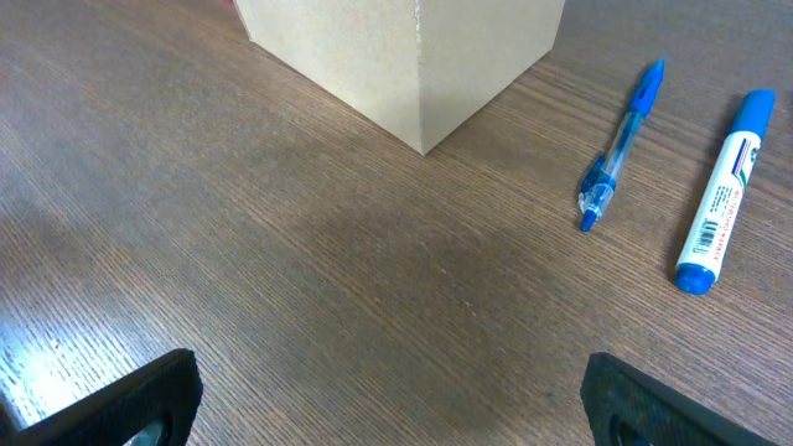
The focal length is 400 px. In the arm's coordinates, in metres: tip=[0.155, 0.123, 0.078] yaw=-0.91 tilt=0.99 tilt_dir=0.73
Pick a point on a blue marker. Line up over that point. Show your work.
Blue marker: at (698, 268)
Spot straight below the gripper: (413, 415)
Offset right in the image ≈ 0.129 m
Offset up in the image ≈ 0.057 m
Image right, in the arm's axes = (cos(yaw), sin(yaw)) = (cos(-0.91), sin(-0.91)) = (0.614, -0.790)
Image up, in the arm's axes = (-sin(yaw), cos(yaw)) = (0.790, 0.614)
Move = offset right × image right + offset up × image up = 0.129 × (0.614, -0.790) + 0.057 × (0.790, 0.614) = (0.124, -0.067) m
Goal = tip + move = (0.155, 0.123) + (0.124, -0.067) = (0.279, 0.056) m
Distance to move = √(0.124² + (-0.067)²) = 0.141 m
Already lined up (within 0.02 m)? 0.141 ≥ 0.02, so no
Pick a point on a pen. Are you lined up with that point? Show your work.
Pen: at (599, 185)
Spot straight below the gripper: (413, 415)
Offset right in the image ≈ 0.101 m
Offset up in the image ≈ 0.110 m
Image right, in the arm's axes = (cos(yaw), sin(yaw)) = (cos(-0.91), sin(-0.91)) = (0.614, -0.790)
Image up, in the arm's axes = (-sin(yaw), cos(yaw)) = (0.790, 0.614)
Move = offset right × image right + offset up × image up = 0.101 × (0.614, -0.790) + 0.110 × (0.790, 0.614) = (0.149, -0.012) m
Goal = tip + move = (0.155, 0.123) + (0.149, -0.012) = (0.304, 0.111) m
Distance to move = √(0.149² + (-0.012)²) = 0.149 m
Lined up (within 0.02 m)? 0.149 ≥ 0.02, so no
